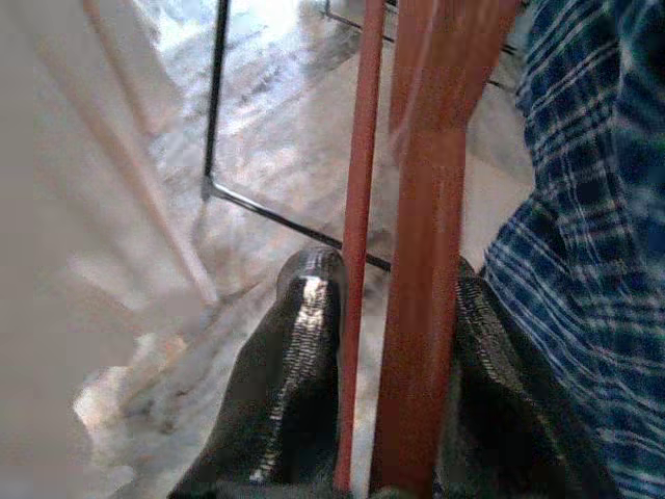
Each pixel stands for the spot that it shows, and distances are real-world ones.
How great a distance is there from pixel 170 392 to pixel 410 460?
2.388 ft

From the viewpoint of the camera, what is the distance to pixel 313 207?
0.862 metres

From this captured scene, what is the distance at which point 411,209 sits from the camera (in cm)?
6.2

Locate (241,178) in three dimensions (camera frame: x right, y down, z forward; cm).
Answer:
(-18.9, -14.1, 85.6)

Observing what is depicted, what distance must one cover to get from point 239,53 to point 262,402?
1055 millimetres

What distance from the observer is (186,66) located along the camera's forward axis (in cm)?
93.9

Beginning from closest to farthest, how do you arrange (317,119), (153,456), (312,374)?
(312,374)
(153,456)
(317,119)

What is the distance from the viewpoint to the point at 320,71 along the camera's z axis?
39.47 inches

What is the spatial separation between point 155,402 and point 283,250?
0.346 metres

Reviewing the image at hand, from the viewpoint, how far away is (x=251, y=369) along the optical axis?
62 millimetres

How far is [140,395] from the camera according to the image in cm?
68.7

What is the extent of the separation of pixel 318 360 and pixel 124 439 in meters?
0.741

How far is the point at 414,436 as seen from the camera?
0.201 ft

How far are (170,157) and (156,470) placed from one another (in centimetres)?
57.0

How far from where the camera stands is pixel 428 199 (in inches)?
2.41

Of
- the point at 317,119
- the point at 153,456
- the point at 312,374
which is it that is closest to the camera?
the point at 312,374

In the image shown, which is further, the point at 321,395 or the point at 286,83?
the point at 286,83

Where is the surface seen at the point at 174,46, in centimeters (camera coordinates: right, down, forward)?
(-36.8, -46.2, 95.4)

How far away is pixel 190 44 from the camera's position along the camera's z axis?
964mm

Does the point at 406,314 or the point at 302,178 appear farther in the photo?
the point at 302,178

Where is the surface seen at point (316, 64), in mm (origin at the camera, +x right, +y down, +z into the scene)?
(-42, -441, 1007)

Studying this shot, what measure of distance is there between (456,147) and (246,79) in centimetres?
98.7

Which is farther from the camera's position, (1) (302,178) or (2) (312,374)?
(1) (302,178)
